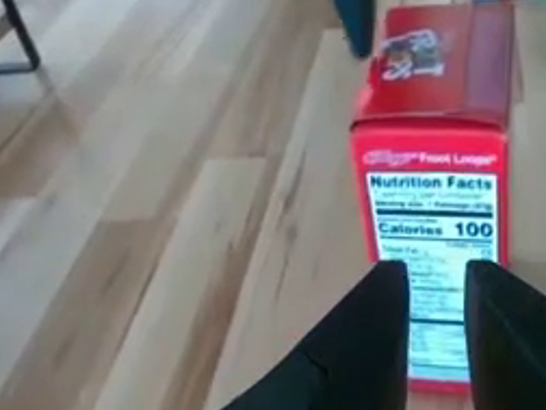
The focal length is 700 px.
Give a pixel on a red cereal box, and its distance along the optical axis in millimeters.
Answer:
[430, 189], 191 millimeters

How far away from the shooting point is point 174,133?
42.4cm

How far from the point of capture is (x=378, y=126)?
18.5 centimetres

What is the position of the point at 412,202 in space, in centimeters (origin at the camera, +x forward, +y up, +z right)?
(19.5, 0.1, 4.0)

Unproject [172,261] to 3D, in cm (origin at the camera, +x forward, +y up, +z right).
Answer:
(34.2, -2.6, -4.5)

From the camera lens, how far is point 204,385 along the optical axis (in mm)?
283

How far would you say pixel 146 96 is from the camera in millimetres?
464

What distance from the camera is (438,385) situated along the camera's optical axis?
0.809 ft

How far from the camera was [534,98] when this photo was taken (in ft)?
1.241

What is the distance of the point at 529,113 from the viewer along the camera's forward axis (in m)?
0.369

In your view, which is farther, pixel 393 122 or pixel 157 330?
pixel 157 330

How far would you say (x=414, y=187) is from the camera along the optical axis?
0.192 meters

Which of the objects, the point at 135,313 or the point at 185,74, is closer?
the point at 135,313

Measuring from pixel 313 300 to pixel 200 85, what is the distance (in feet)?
0.676

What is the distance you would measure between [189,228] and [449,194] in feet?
0.618

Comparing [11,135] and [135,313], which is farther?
[11,135]

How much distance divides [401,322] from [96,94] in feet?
1.394

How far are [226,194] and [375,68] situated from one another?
0.586ft
